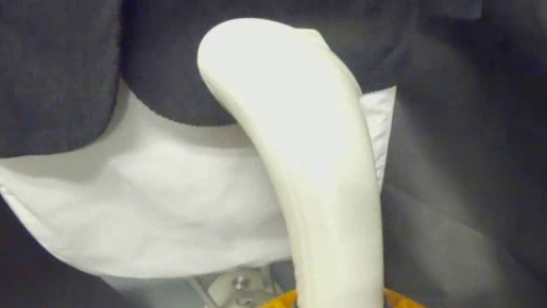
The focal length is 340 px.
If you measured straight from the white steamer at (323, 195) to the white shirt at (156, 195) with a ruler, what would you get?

15.1 cm

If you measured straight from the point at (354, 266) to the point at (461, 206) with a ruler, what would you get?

54.4 cm

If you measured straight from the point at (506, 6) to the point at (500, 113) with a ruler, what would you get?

17.3 cm

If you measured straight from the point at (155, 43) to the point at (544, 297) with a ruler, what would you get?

69.7 cm

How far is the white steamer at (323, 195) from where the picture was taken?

11.4 cm

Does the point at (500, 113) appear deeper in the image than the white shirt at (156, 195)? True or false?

true

